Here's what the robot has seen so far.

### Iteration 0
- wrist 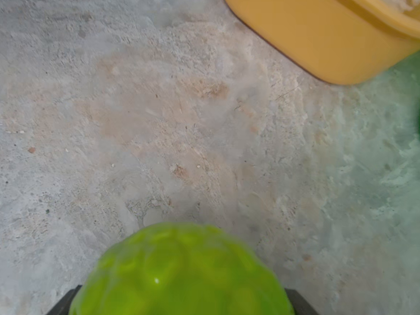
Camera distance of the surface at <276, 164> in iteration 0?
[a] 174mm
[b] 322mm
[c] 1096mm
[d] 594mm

a


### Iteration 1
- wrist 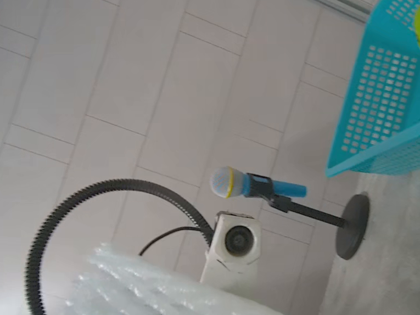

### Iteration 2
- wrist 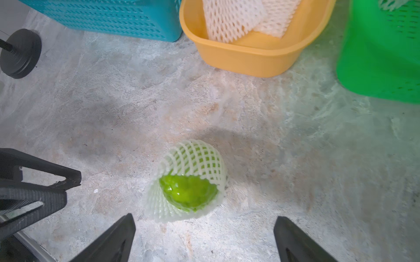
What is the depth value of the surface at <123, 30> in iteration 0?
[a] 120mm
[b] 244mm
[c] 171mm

c


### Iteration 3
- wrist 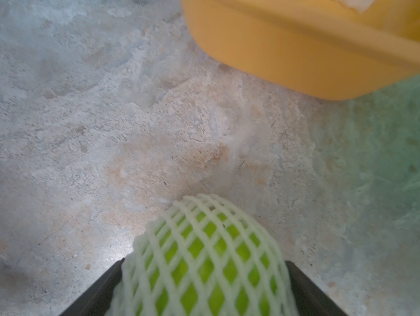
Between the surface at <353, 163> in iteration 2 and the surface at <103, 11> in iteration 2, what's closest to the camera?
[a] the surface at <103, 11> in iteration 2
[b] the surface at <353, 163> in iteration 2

b

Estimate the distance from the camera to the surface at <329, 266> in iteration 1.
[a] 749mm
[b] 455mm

a

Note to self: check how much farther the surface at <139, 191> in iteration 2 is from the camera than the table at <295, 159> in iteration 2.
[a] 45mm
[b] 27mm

a

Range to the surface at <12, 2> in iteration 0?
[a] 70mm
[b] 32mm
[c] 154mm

c

